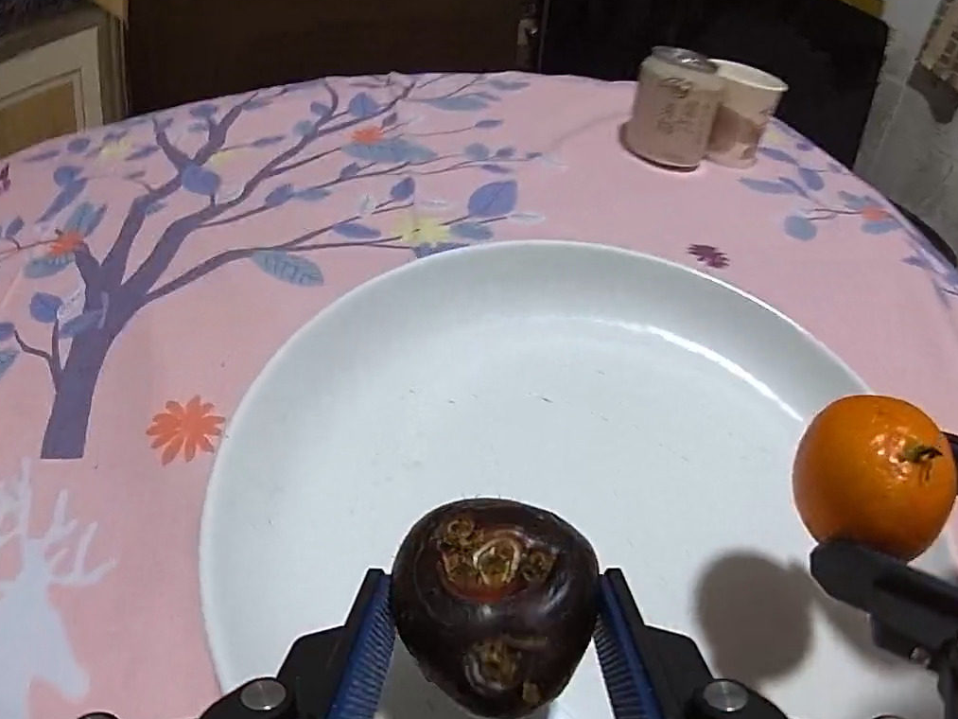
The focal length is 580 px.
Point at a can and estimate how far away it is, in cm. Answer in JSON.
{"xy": [676, 103], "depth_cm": 36.2}
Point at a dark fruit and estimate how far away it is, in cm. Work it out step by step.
Pixel: (492, 586)
Edge pixels: (392, 582), (592, 632)
Span in the image = √((592 - 392)² + (632 - 582)²) = 206 px
Actual span ≈ 4.0 cm
Depth = focal length · actual span / span in the image = 580 · 4.0 / 206 = 11.3 cm
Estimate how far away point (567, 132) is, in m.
0.418
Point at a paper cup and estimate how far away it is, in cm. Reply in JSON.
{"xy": [749, 98], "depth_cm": 37.3}
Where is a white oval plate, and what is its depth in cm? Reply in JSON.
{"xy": [623, 394], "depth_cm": 23.1}
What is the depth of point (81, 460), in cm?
19.1
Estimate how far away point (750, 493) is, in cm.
20.9
